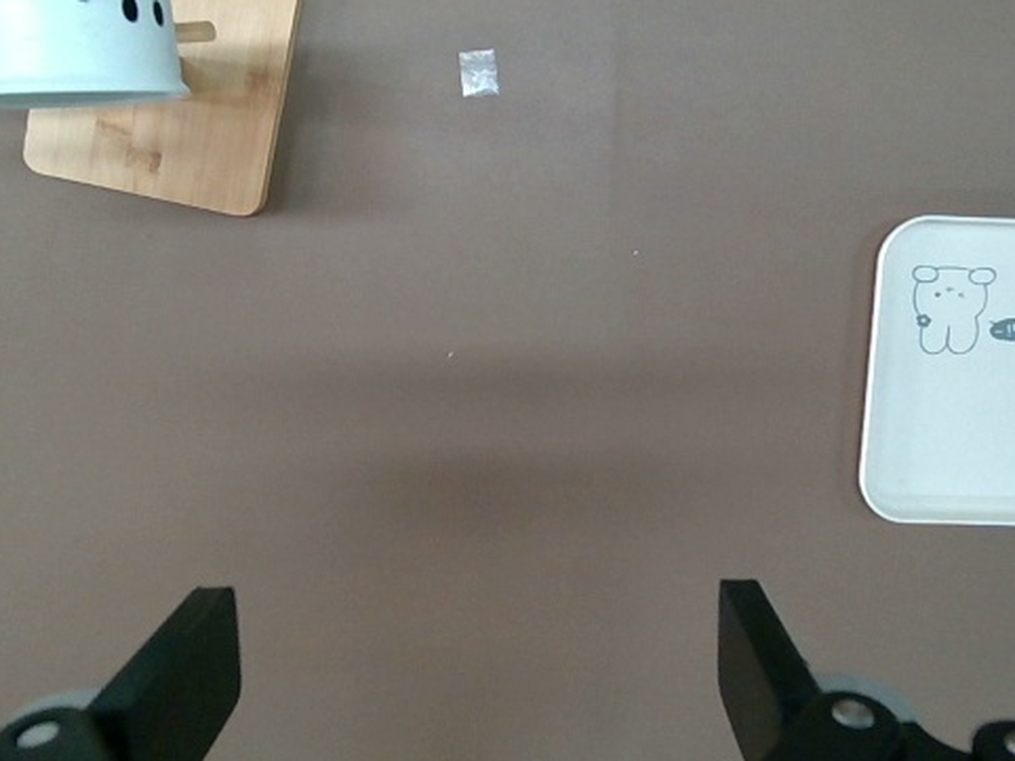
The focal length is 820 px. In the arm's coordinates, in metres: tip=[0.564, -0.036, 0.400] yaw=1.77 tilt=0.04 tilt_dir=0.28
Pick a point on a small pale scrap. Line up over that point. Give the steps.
Small pale scrap: pixel (474, 64)
Spot straight below the gripper: (518, 307)
Offset right in the picture ≈ -0.025 m
Offset up in the picture ≈ 0.166 m
Picture right, in the arm's axes = (cos(yaw), sin(yaw)) = (cos(1.77), sin(1.77)) = (-0.198, 0.980)
Picture up, in the arm's axes = (-sin(yaw), cos(yaw)) = (-0.980, -0.198)
Move = offset right · picture right + offset up · picture up = -0.025 · (-0.198, 0.980) + 0.166 · (-0.980, -0.198) = (-0.158, -0.057) m
New position = tip + move = (0.564, -0.036) + (-0.158, -0.057) = (0.406, -0.093) m
Distance to move = √((-0.158)² + (-0.057)²) = 0.168 m
Lined up already (within 0.02 m)? 0.168 ≥ 0.02, so no
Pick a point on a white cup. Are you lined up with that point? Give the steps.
White cup: pixel (30, 1)
Spot straight below the gripper: (518, 307)
Offset right in the picture ≈ -0.152 m
Offset up in the picture ≈ 0.148 m
Picture right, in the arm's axes = (cos(yaw), sin(yaw)) = (cos(1.77), sin(1.77)) = (-0.198, 0.980)
Picture up, in the arm's axes = (-sin(yaw), cos(yaw)) = (-0.980, -0.198)
Move = offset right · picture right + offset up · picture up = -0.152 · (-0.198, 0.980) + 0.148 · (-0.980, -0.198) = (-0.115, -0.178) m
New position = tip + move = (0.564, -0.036) + (-0.115, -0.178) = (0.449, -0.214) m
Distance to move = √((-0.115)² + (-0.178)²) = 0.212 m
Lined up (within 0.02 m)? 0.212 ≥ 0.02, so no
